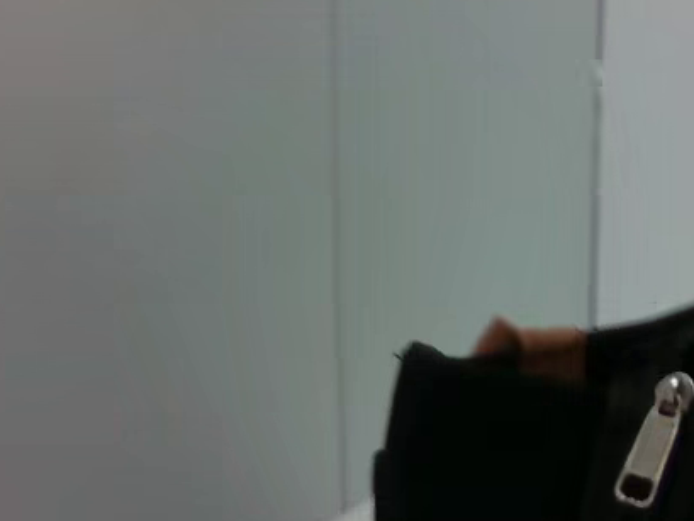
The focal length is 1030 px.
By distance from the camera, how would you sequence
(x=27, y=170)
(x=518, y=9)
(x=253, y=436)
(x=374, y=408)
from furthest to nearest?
(x=518, y=9)
(x=374, y=408)
(x=253, y=436)
(x=27, y=170)

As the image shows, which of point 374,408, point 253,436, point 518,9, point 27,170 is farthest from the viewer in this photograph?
point 518,9

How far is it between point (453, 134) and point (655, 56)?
10.55 inches

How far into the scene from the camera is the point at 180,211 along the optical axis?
0.519 m

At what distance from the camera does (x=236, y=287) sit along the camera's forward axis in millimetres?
560

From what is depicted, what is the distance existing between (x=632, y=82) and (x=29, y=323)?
25.15 inches

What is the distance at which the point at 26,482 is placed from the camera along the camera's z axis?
0.454 metres

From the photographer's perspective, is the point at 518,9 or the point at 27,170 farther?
the point at 518,9

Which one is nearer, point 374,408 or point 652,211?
point 374,408

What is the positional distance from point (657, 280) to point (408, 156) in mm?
354

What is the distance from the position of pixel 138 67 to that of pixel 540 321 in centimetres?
49.7

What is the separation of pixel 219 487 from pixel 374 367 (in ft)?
0.508

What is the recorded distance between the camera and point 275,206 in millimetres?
581

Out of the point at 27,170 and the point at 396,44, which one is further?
the point at 396,44

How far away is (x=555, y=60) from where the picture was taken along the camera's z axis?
0.864 m

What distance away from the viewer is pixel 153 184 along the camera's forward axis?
50.4 centimetres

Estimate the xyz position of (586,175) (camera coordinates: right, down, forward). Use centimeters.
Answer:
(21.4, -7.6, 93.6)

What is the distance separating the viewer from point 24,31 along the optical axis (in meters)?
0.435

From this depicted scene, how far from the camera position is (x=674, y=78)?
2.961ft

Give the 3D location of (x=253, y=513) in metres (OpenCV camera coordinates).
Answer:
(-0.053, 0.145, 0.589)

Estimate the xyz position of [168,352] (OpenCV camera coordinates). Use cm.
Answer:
(-9.0, 4.7, 52.1)

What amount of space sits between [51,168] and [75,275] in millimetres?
50

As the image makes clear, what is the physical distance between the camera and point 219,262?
54.7 cm
